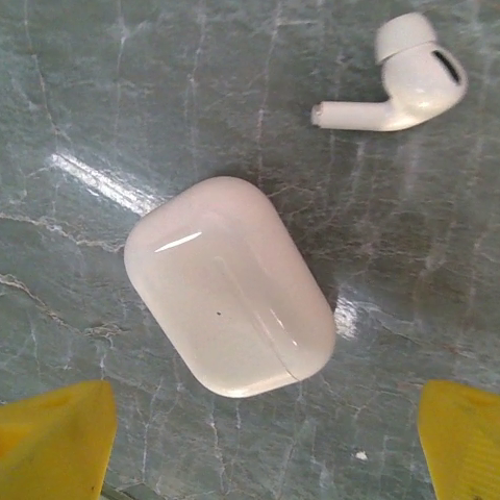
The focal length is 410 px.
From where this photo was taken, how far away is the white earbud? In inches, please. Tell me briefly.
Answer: 3.4 in, roughly.
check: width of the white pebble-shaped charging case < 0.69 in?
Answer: no
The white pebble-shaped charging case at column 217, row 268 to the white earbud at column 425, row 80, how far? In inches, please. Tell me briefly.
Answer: Straight line: 2.5 in.
